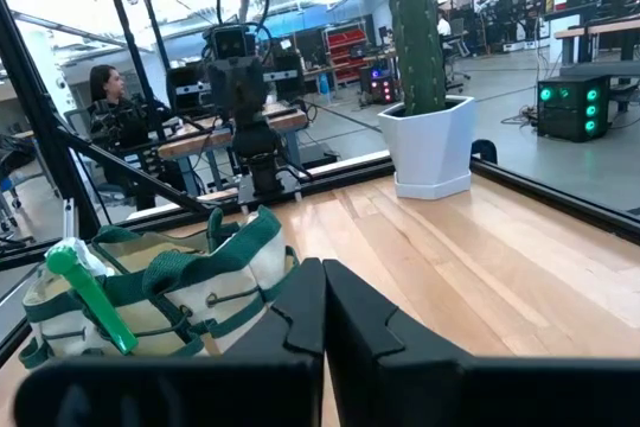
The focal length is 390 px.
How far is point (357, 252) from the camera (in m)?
0.508
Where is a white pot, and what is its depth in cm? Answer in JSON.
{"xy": [428, 138], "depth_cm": 56.4}
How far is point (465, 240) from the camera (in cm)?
47.1
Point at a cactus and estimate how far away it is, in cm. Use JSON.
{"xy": [428, 63], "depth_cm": 56.1}
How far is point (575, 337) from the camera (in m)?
0.299
